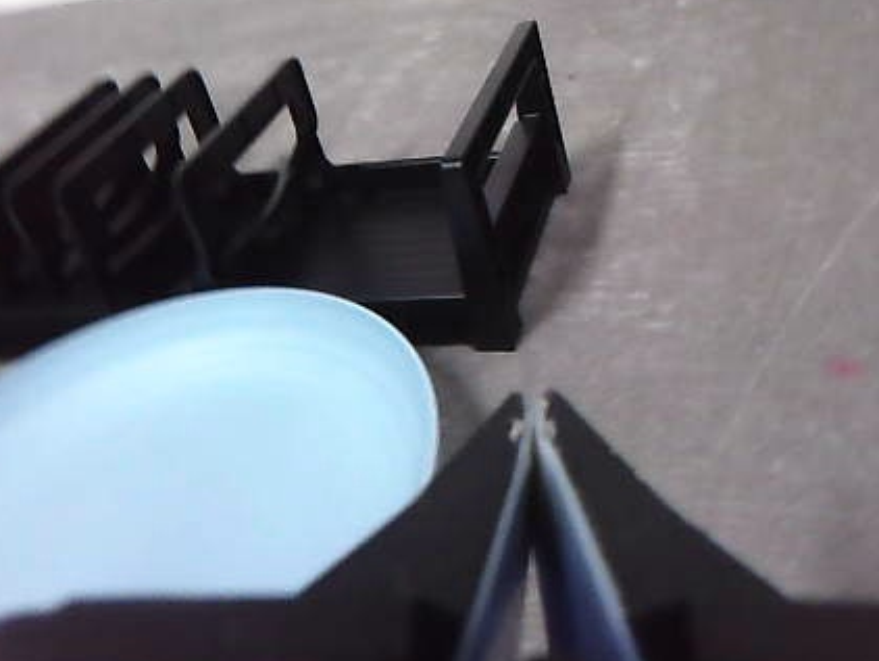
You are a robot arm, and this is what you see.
In the tool frame, the up-or-down offset from the tool line to the blue plate at pixel (146, 468) is 0.12 meters down.
The approach depth from the fingertips to the blue plate at pixel (146, 468) is about 0.17 meters.
Lining my fingers up with the blue plate at pixel (146, 468) takes a sideways move of 0.14 meters to the left.
